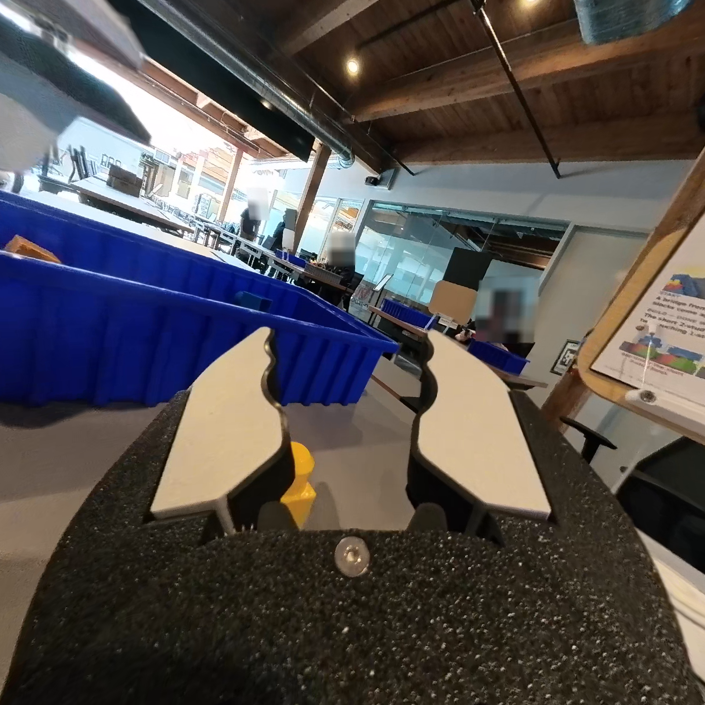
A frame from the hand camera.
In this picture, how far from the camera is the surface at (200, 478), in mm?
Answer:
~65 mm
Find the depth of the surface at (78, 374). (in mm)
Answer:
~209 mm
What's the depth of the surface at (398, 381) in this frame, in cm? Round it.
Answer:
~61 cm
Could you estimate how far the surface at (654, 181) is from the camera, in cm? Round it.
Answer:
~289 cm
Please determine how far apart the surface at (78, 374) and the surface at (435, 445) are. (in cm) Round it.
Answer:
~25 cm
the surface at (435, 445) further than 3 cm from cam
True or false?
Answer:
True
